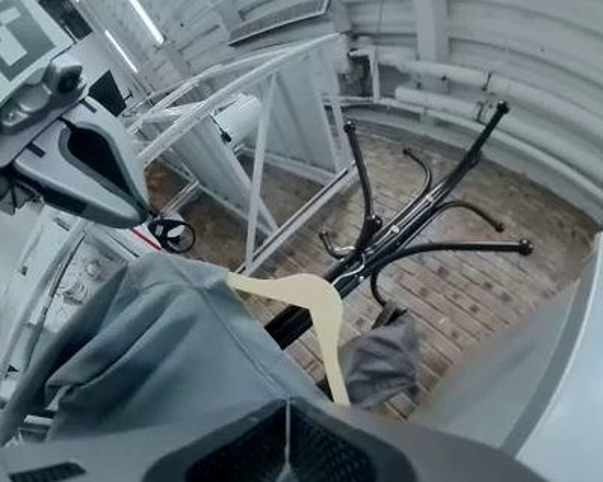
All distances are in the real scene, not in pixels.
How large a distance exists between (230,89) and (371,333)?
695 mm

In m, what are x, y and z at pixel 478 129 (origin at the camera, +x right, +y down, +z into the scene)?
(0.869, -0.585, 0.959)

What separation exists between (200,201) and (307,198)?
0.788 metres

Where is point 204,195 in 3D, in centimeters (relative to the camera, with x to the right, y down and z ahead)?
(-67.7, -33.5, 155.2)

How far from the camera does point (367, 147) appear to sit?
4.479ft

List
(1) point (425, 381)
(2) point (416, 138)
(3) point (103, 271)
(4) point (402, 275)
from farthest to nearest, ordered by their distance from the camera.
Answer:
(2) point (416, 138) > (3) point (103, 271) > (4) point (402, 275) > (1) point (425, 381)

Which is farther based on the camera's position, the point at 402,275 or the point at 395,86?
the point at 395,86

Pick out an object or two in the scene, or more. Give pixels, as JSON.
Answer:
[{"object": "garment", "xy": [154, 334]}]

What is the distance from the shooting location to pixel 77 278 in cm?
83.2

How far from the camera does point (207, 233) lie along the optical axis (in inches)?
51.12

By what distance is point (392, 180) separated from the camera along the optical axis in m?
1.147

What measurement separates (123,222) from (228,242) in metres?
1.114

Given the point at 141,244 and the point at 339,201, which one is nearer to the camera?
the point at 141,244

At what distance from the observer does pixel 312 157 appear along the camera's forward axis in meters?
1.193

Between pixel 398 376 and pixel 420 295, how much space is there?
1.850 ft

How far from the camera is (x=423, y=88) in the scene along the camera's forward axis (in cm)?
116.7

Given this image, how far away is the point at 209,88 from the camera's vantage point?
1.281m

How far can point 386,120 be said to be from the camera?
1.504 m
